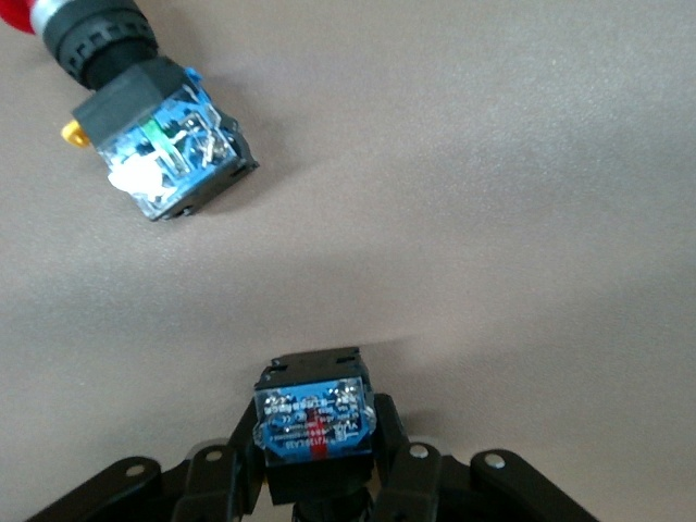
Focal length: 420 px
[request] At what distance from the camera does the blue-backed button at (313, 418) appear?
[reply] 125 millimetres
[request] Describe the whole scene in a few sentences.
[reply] Two push-button style switches with clear blue housings are seen against a plain greyish-beige surface. One is at the upper left with part of a red cap showing, and the other is at the bottom between black gripper fingers.
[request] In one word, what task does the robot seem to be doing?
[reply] Grasping
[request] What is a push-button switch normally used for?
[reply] It is pressed to open or close an electrical circuit.
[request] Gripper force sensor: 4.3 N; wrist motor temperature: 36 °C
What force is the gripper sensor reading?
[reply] 4.3 N
